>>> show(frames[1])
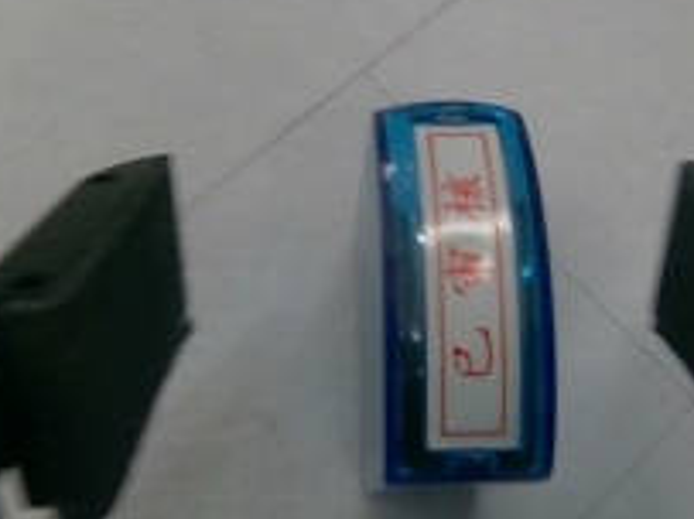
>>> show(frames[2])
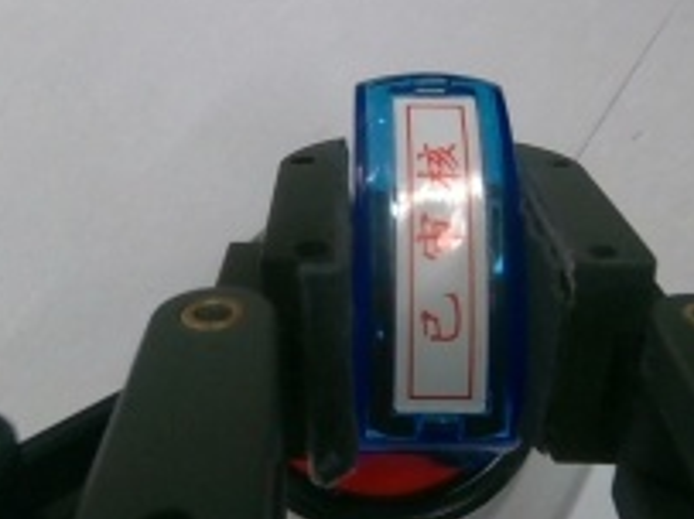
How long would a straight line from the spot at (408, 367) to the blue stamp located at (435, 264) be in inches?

Roughly 0.6 in in a straight line.

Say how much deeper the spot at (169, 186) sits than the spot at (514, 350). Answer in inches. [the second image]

Around 2.7 in deeper.

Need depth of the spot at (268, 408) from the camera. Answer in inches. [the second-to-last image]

It's roughly 5.2 in from the lens.

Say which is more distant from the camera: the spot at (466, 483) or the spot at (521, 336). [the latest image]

That would be the spot at (466, 483).

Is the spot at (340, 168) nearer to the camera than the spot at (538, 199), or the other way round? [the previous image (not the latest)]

The spot at (538, 199), I think.

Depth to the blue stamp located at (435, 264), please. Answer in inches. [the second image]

I'd estimate 3.9 in.

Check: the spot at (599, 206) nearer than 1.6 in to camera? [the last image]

Nope

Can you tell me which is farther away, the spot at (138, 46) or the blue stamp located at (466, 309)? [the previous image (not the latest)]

The more distant is the spot at (138, 46).

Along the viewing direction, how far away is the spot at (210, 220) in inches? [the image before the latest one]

5.7 in, roughly.

